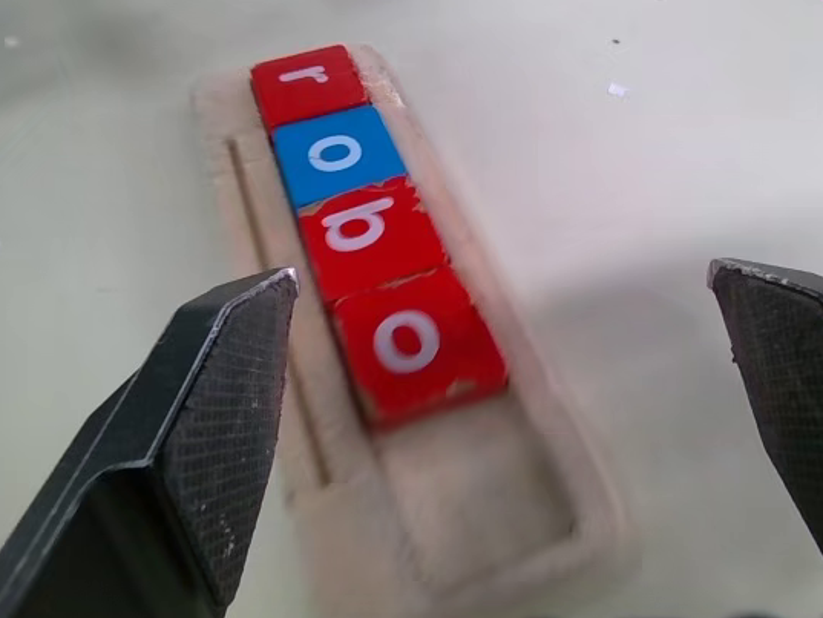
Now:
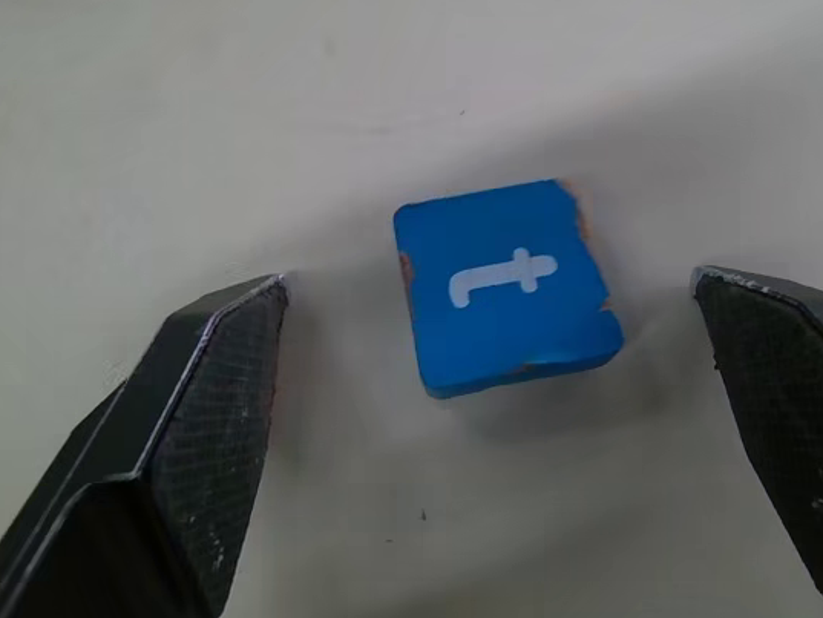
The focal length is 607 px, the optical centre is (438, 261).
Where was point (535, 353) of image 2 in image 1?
moved
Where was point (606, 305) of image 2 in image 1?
moved
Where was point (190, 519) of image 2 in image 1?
on the gripper
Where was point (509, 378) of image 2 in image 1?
moved
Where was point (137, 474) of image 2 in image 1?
on the gripper
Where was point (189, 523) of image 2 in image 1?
on the gripper
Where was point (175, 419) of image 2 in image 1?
on the gripper
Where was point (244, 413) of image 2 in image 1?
on the gripper
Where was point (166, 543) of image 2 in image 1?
on the gripper
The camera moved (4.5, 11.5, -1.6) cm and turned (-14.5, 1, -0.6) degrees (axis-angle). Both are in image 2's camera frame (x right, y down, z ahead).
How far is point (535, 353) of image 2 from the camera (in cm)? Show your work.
In image 1: it moved, so can't triangulate
Estimated depth: about 8.9 cm
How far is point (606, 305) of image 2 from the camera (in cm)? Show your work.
In image 1: it moved, so can't triangulate
Estimated depth: about 9.2 cm
